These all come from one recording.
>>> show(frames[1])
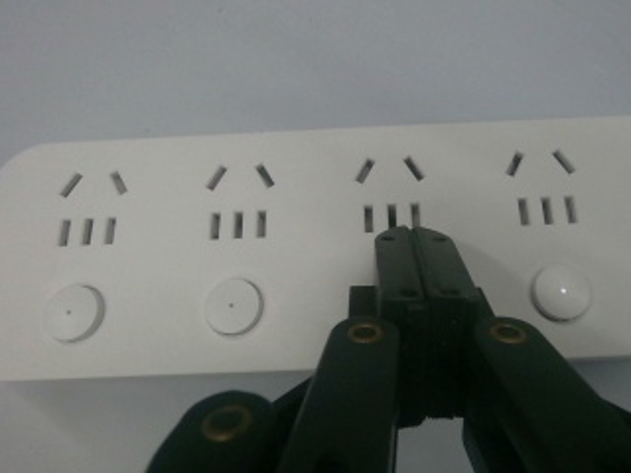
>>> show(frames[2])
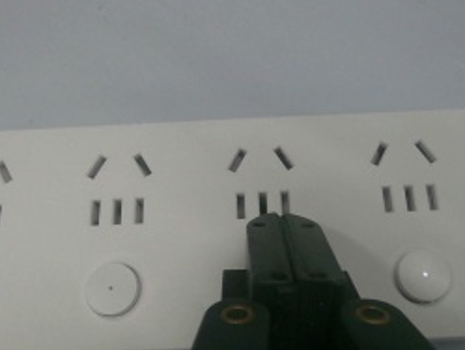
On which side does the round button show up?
Right
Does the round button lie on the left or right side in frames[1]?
Right
